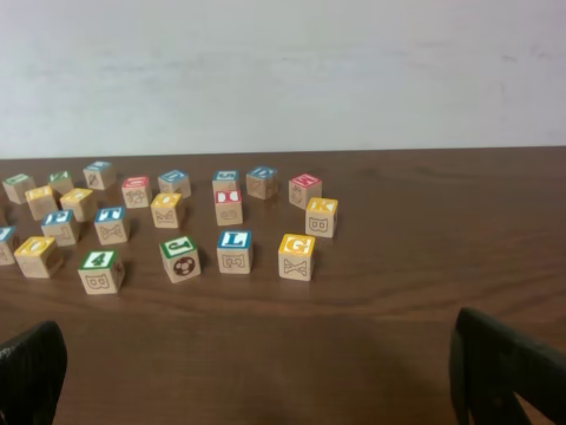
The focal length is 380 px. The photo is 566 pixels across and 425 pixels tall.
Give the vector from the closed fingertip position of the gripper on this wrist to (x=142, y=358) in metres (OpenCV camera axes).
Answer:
(-0.100, 0.078, 0.192)

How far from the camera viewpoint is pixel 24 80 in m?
0.566

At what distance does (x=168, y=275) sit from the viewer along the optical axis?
1.209 ft

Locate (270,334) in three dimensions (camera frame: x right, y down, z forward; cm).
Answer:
(-1.0, 9.8, 30.8)

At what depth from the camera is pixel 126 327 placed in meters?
0.313

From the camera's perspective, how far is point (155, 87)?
57.1 cm

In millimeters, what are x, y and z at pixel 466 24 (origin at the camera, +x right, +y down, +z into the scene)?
(240, -248, 521)

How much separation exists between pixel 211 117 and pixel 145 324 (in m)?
0.369

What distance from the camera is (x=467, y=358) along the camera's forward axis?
0.302 feet

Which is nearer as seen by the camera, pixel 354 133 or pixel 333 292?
pixel 333 292

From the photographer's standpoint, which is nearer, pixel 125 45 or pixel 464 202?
pixel 464 202

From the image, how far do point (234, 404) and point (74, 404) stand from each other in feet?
0.368

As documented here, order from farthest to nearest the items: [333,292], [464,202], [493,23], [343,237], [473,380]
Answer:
[493,23] → [464,202] → [343,237] → [333,292] → [473,380]

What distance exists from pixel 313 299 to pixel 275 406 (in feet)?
0.345

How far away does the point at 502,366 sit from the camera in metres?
0.080

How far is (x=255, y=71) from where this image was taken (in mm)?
557

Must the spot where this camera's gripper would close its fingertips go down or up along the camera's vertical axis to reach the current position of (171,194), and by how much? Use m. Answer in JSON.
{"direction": "up", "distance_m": 0.056}

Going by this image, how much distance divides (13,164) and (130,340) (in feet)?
1.624

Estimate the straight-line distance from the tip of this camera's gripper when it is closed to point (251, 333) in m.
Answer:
0.224

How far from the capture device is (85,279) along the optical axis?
0.337 m

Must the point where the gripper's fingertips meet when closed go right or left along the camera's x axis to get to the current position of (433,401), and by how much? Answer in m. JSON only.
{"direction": "right", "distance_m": 0.107}

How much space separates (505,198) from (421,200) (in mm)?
98

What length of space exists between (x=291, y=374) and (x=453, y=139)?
473mm

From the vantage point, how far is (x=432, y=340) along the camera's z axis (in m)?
0.302

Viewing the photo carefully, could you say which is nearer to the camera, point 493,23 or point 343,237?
point 343,237

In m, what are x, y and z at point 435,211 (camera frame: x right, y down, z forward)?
(0.176, -0.001, 0.460)

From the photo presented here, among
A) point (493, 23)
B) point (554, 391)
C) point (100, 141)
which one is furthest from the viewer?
point (100, 141)
